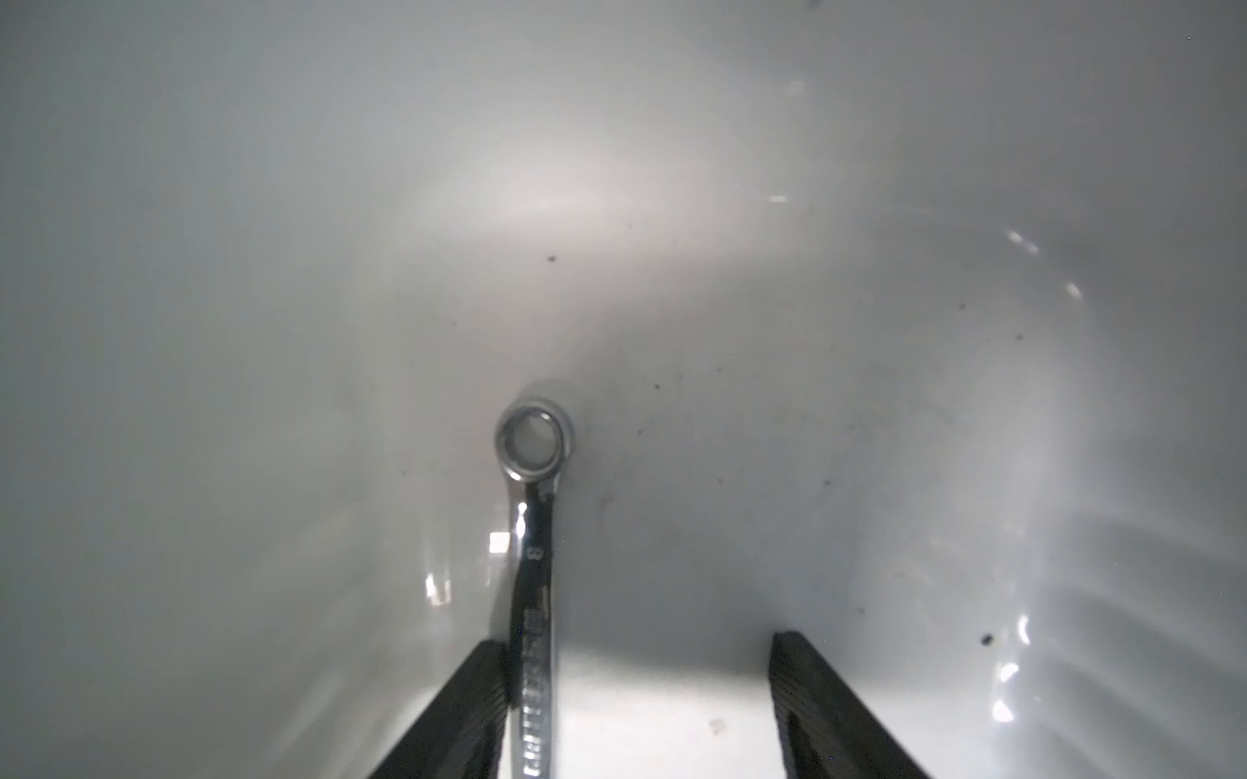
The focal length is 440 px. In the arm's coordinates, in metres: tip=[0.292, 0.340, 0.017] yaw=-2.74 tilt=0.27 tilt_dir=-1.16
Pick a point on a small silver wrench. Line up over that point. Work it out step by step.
Small silver wrench: pixel (532, 573)
Spot straight below the gripper: (630, 646)
Offset right in the image ≈ -0.021 m
Offset up in the image ≈ 0.018 m
Image right, in the arm's axes = (cos(yaw), sin(yaw)) = (cos(-2.74), sin(-2.74)) = (-0.920, -0.391)
Image up, in the arm's axes = (-sin(yaw), cos(yaw)) = (0.391, -0.920)
Move = offset right × image right + offset up × image up = -0.021 × (-0.920, -0.391) + 0.018 × (0.391, -0.920) = (0.026, -0.008) m
Goal = tip + move = (0.292, 0.340) + (0.026, -0.008) = (0.318, 0.332) m
Distance to move = √(0.026² + (-0.008)²) = 0.027 m
Already lined up (within 0.02 m)? 0.027 ≥ 0.02, so no
